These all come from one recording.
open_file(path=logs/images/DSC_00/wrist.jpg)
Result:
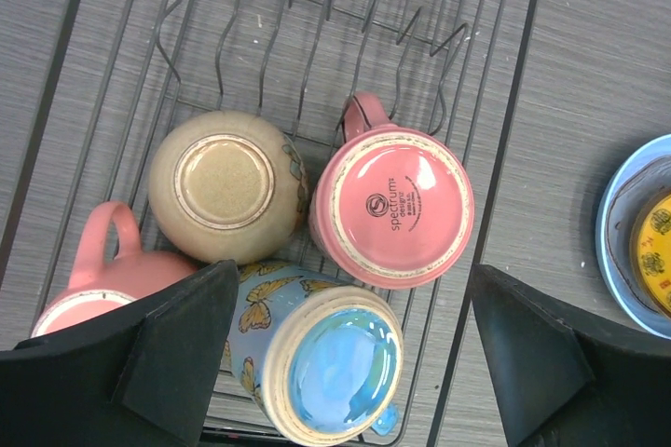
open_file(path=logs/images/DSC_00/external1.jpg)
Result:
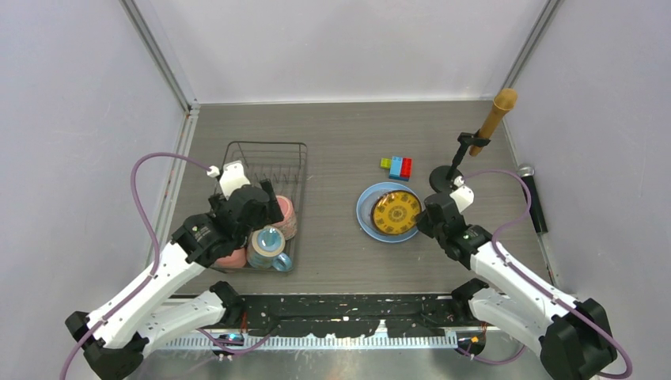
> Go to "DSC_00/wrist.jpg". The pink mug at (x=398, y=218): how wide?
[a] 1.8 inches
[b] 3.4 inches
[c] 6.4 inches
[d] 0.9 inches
b
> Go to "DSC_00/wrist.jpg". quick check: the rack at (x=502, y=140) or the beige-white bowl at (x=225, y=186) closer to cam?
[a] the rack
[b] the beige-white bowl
b
